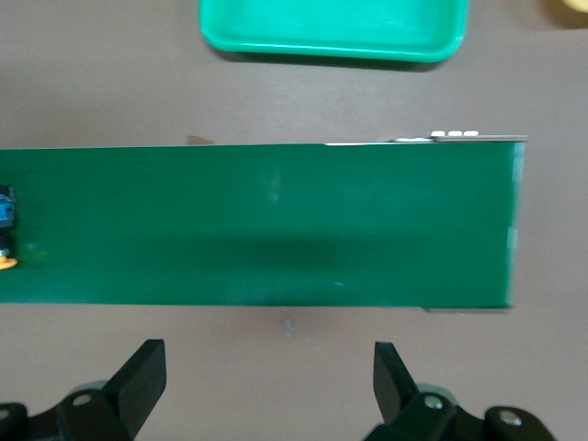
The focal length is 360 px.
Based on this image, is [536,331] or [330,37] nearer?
[330,37]

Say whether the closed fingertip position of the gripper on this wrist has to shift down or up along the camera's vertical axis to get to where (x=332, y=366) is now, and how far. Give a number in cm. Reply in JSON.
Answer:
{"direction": "down", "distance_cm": 10.9}

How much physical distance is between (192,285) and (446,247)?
0.767ft

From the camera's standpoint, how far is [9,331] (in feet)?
1.407

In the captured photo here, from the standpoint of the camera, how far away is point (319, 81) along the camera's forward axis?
0.367m

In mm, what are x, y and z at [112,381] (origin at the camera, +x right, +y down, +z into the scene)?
(-61, 53, 116)

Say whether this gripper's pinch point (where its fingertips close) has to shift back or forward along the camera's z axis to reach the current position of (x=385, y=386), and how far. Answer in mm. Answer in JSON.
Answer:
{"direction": "back", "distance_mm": 34}

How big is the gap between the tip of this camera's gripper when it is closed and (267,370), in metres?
0.281

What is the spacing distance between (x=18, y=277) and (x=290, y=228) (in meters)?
0.267

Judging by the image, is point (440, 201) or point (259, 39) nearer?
point (440, 201)

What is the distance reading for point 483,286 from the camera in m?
0.322

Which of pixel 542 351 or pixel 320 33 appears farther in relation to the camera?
pixel 542 351

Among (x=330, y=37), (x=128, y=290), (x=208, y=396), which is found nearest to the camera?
(x=128, y=290)

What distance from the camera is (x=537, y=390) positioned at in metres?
0.406

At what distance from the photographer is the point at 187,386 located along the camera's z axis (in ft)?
1.404

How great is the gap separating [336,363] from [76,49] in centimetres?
45.0

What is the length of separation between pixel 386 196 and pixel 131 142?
27.7cm

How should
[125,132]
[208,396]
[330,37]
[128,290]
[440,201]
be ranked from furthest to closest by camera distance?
[208,396]
[125,132]
[330,37]
[128,290]
[440,201]

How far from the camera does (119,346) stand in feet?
1.393

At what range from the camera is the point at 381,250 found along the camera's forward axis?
31.9cm

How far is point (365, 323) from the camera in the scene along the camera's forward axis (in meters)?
0.404

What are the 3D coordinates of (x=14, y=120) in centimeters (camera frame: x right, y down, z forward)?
(-31.3, -11.2, 39.0)

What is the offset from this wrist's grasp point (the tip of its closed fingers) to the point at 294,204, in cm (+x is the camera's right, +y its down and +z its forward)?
(0.9, -7.5, 15.3)

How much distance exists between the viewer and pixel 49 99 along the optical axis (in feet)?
1.263

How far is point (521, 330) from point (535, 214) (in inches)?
5.17

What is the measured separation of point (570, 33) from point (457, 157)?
0.189 metres

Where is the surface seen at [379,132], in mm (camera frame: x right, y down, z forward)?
(88, -93, 372)
